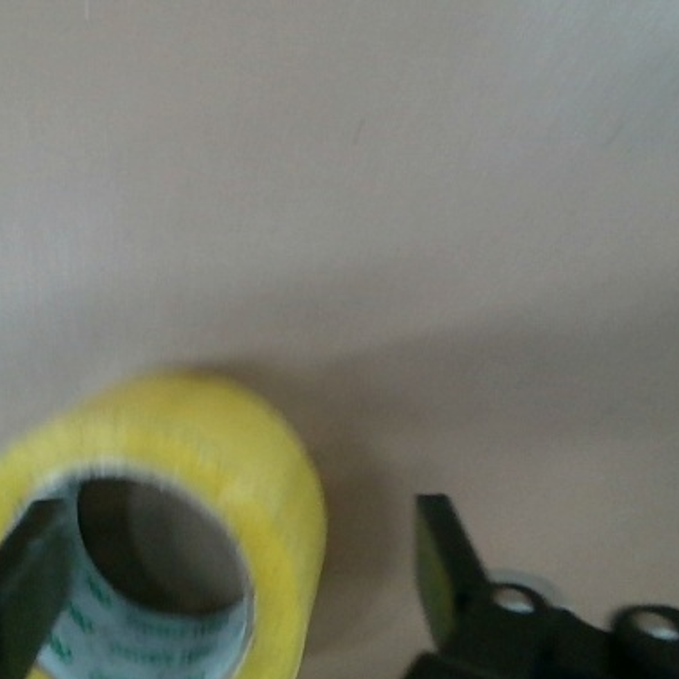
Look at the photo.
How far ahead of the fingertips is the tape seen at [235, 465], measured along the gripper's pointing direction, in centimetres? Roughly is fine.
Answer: 2 centimetres
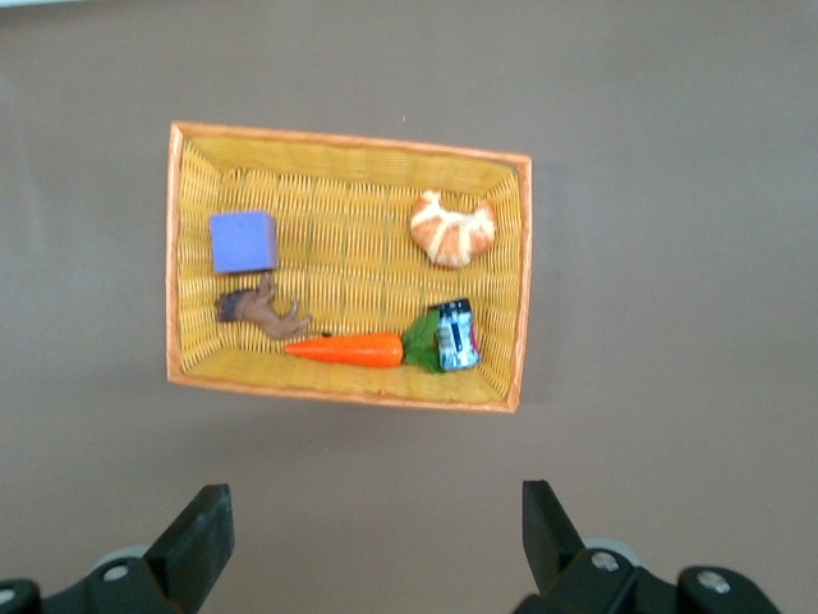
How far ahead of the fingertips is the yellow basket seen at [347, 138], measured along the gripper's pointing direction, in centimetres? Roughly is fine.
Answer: 39 centimetres
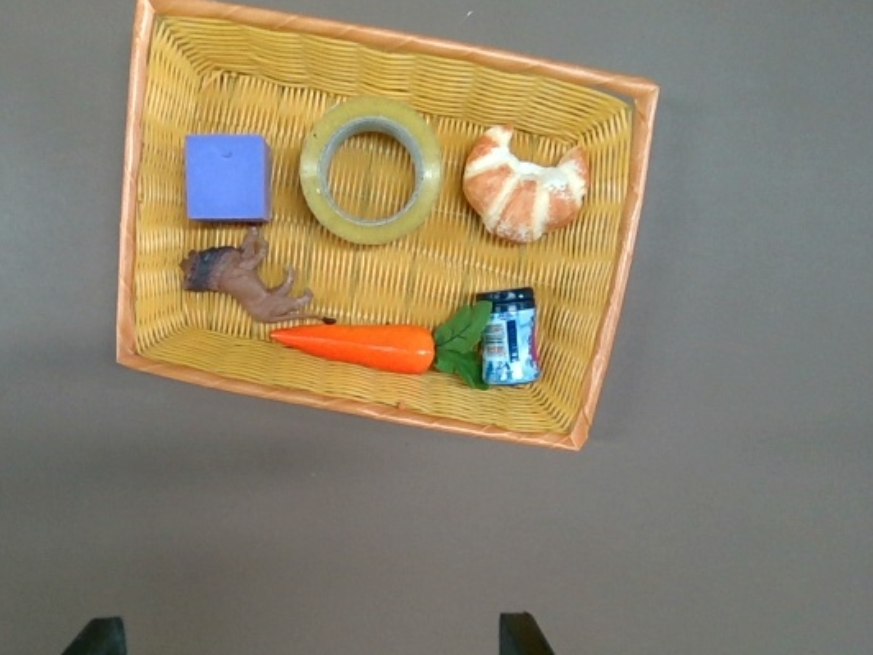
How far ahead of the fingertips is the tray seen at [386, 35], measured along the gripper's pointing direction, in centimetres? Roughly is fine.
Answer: 33 centimetres
